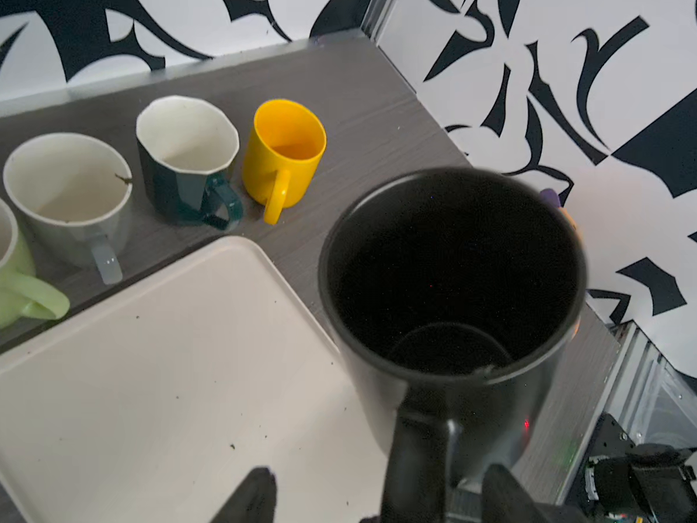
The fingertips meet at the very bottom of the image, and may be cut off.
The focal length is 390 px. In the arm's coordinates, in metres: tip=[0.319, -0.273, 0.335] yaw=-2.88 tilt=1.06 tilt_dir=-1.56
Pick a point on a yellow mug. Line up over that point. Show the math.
Yellow mug: at (285, 161)
Where the gripper would land: (227, 515)
Error right in the picture ≈ -0.004 m
Error up in the picture ≈ 0.297 m
Picture right, in the arm's axes = (cos(yaw), sin(yaw)) = (cos(-2.88), sin(-2.88)) = (-0.966, -0.259)
Picture up, in the arm's axes = (-sin(yaw), cos(yaw)) = (0.259, -0.966)
Move = error right × picture right + error up × picture up = -0.004 × (-0.966, -0.259) + 0.297 × (0.259, -0.966) = (0.081, -0.286) m
New position = tip + move = (0.319, -0.273) + (0.081, -0.286) = (0.400, -0.559) m
Distance to move = √(0.081² + (-0.286)²) = 0.297 m
Lined up before the move (within 0.02 m)? 0.297 ≥ 0.02, so no
